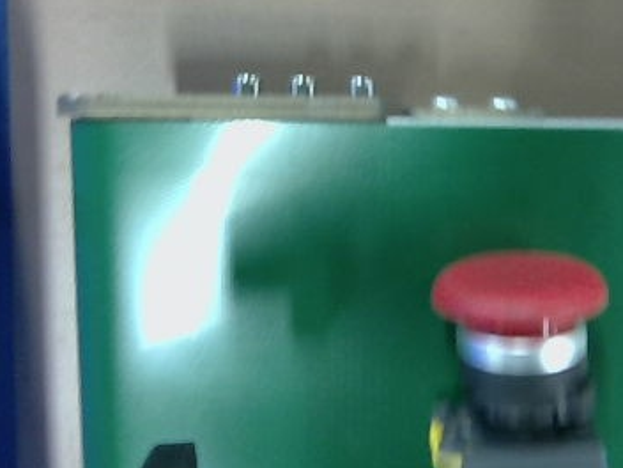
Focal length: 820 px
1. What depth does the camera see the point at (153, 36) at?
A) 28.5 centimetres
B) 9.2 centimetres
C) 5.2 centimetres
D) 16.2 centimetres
A
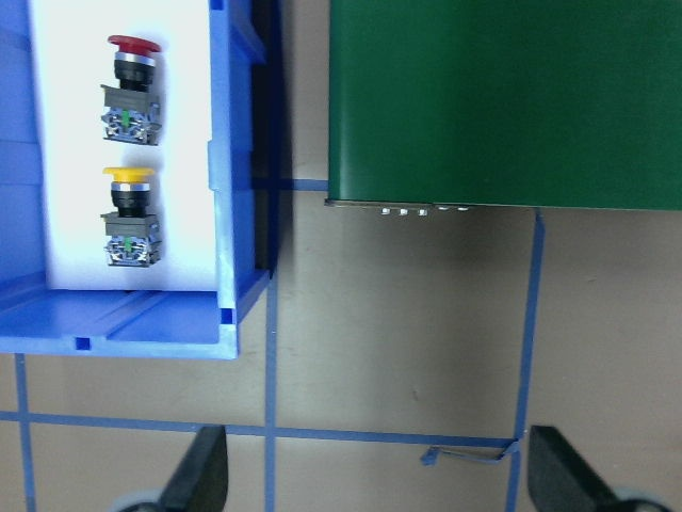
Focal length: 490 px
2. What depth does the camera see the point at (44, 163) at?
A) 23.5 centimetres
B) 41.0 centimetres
B
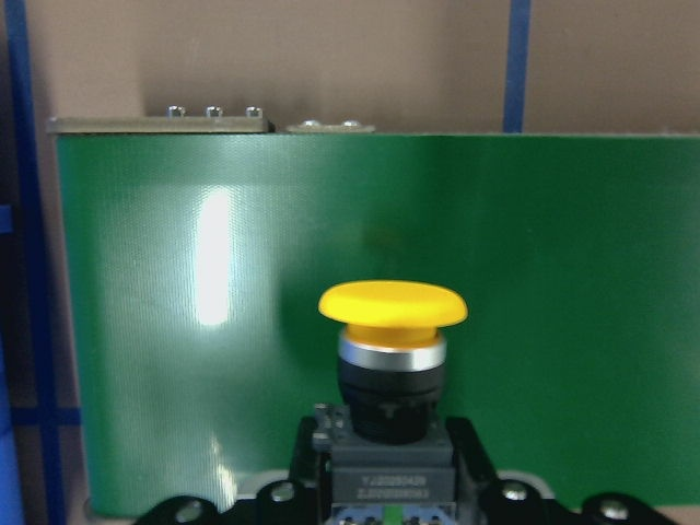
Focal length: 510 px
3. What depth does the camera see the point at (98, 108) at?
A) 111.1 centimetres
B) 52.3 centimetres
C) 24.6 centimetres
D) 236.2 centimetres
C
